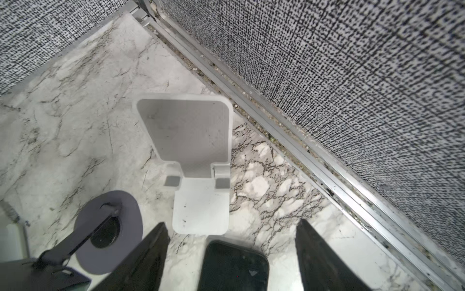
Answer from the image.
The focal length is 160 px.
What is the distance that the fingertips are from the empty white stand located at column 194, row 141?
6.4 cm
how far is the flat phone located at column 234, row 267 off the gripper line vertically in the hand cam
down by 11.3 cm
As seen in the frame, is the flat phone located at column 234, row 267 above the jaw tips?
no
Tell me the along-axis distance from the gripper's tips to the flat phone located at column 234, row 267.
4.0 cm
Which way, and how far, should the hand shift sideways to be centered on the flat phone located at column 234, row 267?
right by 1.1 cm
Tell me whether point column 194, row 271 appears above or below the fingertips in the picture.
below
